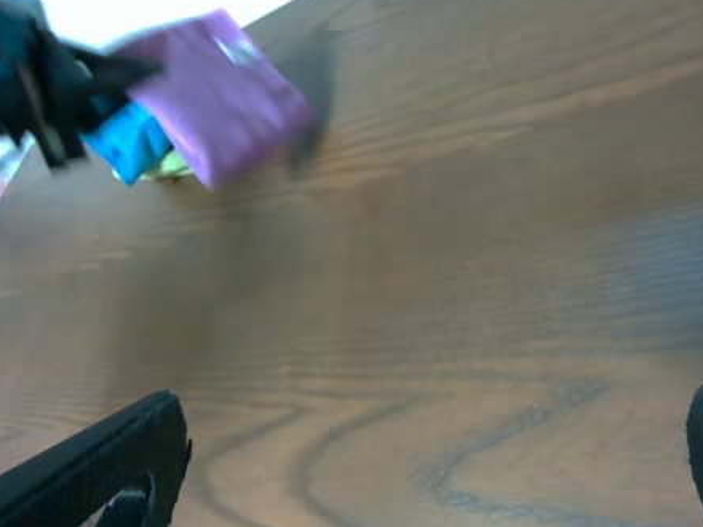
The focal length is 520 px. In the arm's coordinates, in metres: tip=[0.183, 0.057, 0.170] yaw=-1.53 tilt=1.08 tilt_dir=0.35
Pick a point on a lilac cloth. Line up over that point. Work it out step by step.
Lilac cloth: at (230, 110)
Where the gripper would land: (632, 512)
Gap right in the picture ≈ -0.241 m
Gap up in the picture ≈ 0.296 m
Picture right, in the arm's axes = (cos(yaw), sin(yaw)) = (cos(-1.53), sin(-1.53)) = (0.041, -0.999)
Picture up, in the arm's axes = (-sin(yaw), cos(yaw)) = (0.999, 0.041)
Move = gap right · picture right + gap up · picture up = -0.241 · (0.041, -0.999) + 0.296 · (0.999, 0.041) = (0.286, 0.253) m
Target = tip + move = (0.183, 0.057) + (0.286, 0.253) = (0.469, 0.310) m
Distance to move = √(0.286² + 0.253²) = 0.382 m
Lined up to begin with (within 0.02 m)? 0.382 ≥ 0.02, so no
